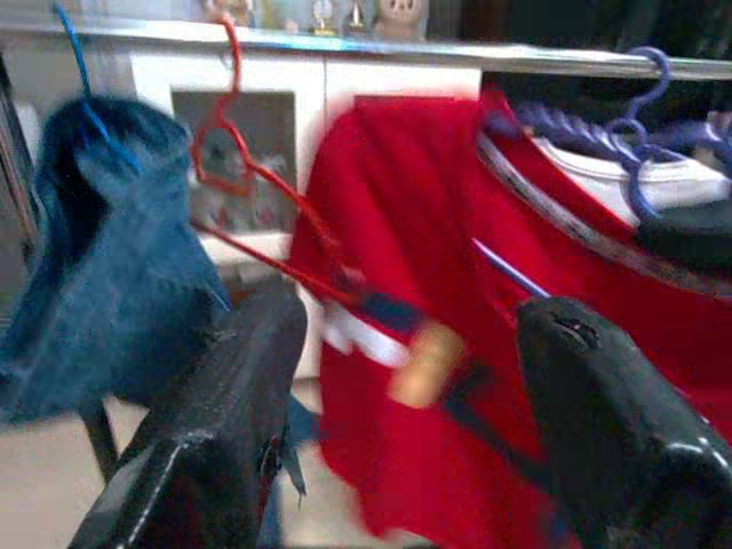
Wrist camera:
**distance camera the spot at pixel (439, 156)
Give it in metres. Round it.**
About 0.31 meters.

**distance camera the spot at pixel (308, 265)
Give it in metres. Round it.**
About 0.38 meters.

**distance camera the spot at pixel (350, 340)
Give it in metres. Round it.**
About 0.37 meters.

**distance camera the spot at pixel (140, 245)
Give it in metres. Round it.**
About 0.28 meters.

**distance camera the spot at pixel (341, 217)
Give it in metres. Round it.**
About 0.34 meters.

